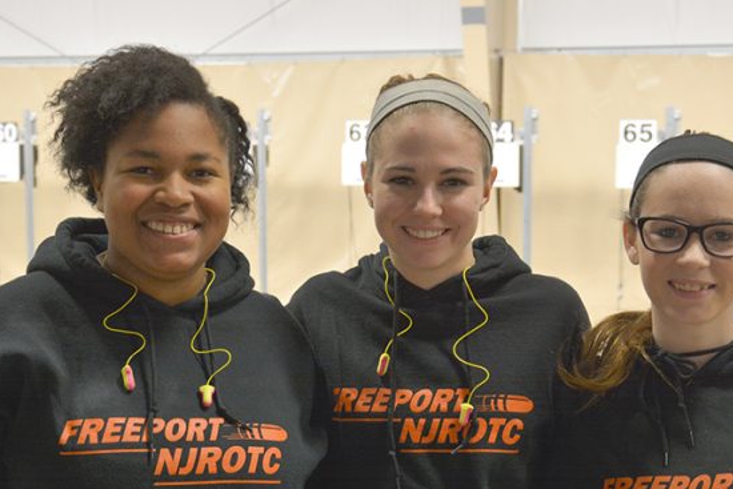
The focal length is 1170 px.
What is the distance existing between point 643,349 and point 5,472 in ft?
2.68

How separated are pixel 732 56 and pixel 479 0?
6.81 feet

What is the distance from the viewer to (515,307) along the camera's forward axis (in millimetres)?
1614

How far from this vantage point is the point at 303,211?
10.5 m

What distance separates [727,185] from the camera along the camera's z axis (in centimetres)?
150

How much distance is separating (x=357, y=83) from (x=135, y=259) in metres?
8.94

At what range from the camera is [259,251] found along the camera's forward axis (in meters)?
10.3

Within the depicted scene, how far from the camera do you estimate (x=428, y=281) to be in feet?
5.27

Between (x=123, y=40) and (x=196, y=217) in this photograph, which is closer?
(x=196, y=217)

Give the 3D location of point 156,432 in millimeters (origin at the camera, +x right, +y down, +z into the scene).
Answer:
(-245, 220, 1366)

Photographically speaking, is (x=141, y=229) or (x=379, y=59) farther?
(x=379, y=59)

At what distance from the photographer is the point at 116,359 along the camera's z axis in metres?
1.41

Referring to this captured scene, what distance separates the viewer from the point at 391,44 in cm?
1056

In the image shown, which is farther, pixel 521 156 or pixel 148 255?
pixel 521 156

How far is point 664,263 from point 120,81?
721 millimetres

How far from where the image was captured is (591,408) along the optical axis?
1.52 meters

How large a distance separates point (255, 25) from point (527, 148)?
3.11m

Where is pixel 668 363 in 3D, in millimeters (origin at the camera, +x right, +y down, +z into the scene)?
(397, 156, 1527)

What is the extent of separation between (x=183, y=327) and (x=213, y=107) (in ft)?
0.92

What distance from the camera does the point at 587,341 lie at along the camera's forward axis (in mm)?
1575

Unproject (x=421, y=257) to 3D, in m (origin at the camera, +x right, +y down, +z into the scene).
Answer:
(0.07, 0.02, 1.57)
